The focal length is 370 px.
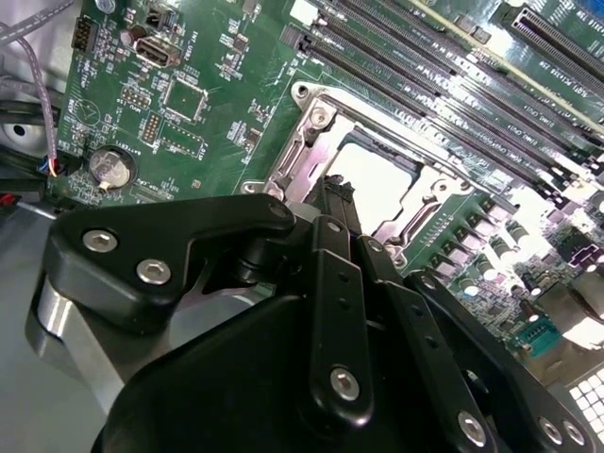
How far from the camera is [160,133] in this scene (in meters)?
0.181

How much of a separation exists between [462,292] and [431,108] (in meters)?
0.117

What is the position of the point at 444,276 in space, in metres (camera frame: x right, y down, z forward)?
(0.081, 0.029, 0.212)

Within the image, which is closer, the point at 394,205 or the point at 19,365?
the point at 19,365

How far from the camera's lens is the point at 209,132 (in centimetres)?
18.0

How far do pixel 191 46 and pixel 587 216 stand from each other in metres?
0.215

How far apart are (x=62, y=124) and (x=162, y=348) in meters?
0.160

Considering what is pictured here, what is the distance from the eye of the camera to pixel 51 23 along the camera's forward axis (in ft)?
0.556

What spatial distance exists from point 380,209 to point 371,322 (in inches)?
4.00

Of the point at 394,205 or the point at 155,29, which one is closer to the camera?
the point at 155,29

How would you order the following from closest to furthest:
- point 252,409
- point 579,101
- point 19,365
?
point 252,409
point 19,365
point 579,101

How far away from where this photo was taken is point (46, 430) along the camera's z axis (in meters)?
0.129

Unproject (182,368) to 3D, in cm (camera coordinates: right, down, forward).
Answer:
(-1.9, 2.4, 6.1)

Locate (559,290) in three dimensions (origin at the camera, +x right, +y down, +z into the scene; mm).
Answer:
(151, 39, 216)

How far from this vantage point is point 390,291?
9.9cm

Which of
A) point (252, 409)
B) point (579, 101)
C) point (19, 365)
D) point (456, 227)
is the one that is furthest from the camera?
point (456, 227)

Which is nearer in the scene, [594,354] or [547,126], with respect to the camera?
[547,126]

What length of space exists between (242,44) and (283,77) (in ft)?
0.072

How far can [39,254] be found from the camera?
180mm

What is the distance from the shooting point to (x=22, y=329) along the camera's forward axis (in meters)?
0.150

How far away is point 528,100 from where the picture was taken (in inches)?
6.46

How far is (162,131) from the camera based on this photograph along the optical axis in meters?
0.180

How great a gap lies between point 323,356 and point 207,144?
142mm
